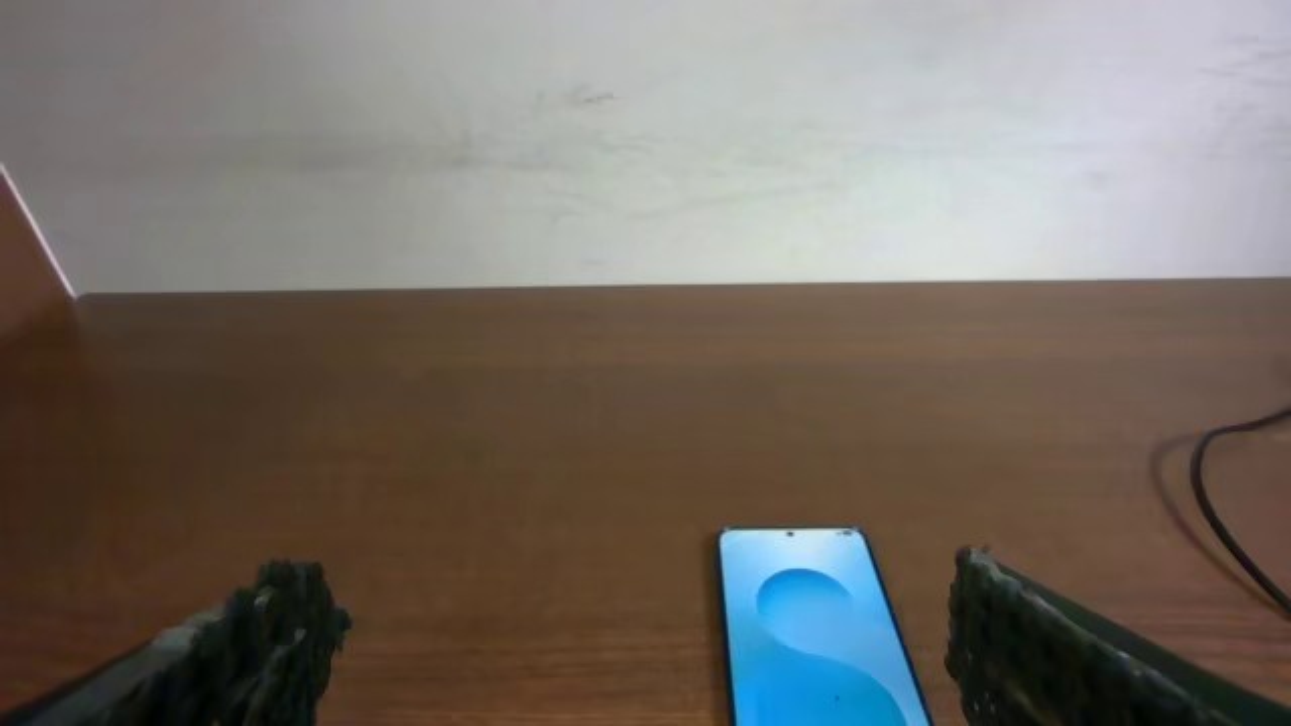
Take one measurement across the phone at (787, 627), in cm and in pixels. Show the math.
Actual span: about 7.3 cm
Edge pixels: (727, 627), (896, 627)
Apparent span = 896 - 727 = 169 px
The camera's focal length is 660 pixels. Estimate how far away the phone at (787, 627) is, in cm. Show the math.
Depth = focal length * actual span / apparent span = 660 * 7.3 / 169 = 28.5 cm
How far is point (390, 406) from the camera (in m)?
0.454
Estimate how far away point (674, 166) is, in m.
0.571
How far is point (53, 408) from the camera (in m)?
0.459
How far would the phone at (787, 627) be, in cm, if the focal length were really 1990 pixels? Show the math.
Depth = focal length * actual span / apparent span = 1990 * 7.3 / 169 = 86.0 cm
